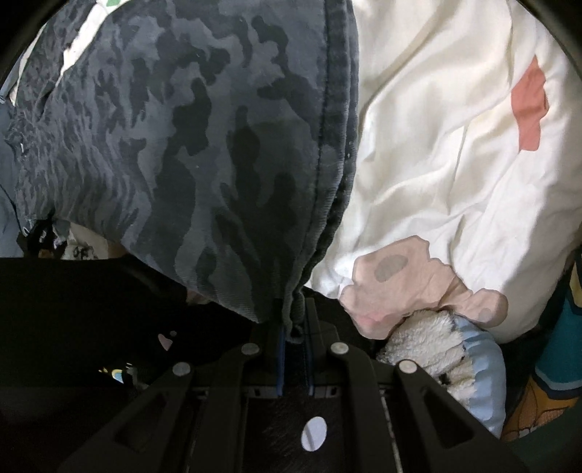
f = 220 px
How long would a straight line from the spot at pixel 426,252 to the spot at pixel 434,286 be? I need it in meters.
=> Looks like 0.047 meters.
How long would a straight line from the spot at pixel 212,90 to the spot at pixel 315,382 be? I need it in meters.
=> Looks like 0.188 meters.
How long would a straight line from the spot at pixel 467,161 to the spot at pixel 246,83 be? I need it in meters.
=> Looks like 0.162 meters.
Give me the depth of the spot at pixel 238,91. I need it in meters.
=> Estimated at 0.126 meters.
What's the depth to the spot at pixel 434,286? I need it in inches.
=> 7.3 inches from the camera.
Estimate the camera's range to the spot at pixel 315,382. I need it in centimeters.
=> I'd say 6.8 centimeters.
